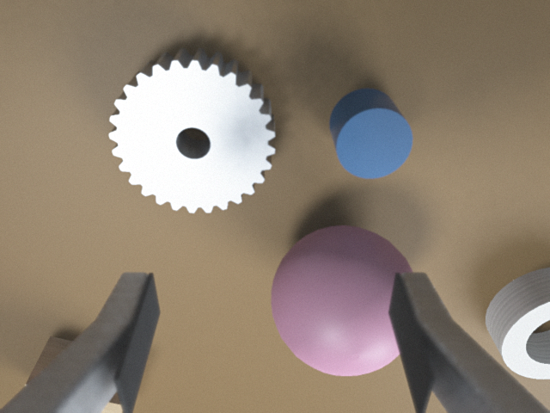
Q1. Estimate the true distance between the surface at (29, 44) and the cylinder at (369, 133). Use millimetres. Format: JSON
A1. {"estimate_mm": 118}

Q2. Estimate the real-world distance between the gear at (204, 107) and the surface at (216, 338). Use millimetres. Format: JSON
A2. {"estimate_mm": 126}

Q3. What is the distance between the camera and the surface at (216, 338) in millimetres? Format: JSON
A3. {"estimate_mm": 235}

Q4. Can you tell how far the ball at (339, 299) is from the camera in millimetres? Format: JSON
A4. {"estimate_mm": 157}

